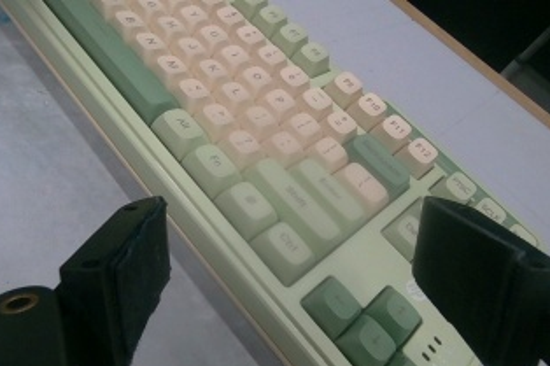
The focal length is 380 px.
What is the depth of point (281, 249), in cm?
14.9
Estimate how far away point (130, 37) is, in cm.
19.1
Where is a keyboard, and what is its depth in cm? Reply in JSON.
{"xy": [289, 163], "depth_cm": 17.9}
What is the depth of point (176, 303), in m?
0.151
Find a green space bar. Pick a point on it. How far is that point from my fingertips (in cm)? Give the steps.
Where the fingertips would meet: pixel (291, 239), depth ≈ 11.2 cm
Green space bar: pixel (132, 77), depth ≈ 17.5 cm
Forward = object depth - fingertip depth = 17.5 - 11.2 = 6.3 cm
Right of the fingertips ≈ -6.9 cm
Down from the fingertips ≈ -7.0 cm
Straight-line distance = sqrt(forward^2 + right^2 + down^2) = sqrt(6.3^2 + (-6.9)^2 + (-7.0)^2) = 11.7 cm
